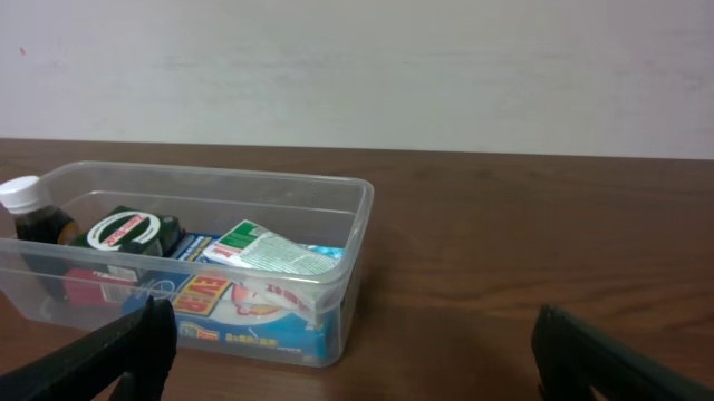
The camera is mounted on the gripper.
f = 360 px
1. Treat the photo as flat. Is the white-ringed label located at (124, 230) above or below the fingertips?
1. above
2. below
1. above
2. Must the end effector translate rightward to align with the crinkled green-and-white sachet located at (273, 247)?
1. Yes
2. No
2. No
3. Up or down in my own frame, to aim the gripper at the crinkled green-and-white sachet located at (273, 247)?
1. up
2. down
2. down
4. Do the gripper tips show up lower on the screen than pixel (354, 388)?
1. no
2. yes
1. no
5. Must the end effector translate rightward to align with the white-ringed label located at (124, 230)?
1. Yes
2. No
2. No
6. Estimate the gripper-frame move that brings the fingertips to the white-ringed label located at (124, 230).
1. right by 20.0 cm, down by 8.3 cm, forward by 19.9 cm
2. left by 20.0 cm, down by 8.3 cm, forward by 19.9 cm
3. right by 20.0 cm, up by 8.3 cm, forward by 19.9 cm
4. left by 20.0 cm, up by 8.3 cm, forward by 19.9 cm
2. left by 20.0 cm, down by 8.3 cm, forward by 19.9 cm
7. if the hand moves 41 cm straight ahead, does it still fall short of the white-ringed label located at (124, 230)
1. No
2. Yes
1. No
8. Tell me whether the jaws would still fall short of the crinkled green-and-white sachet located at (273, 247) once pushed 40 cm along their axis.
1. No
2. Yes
1. No
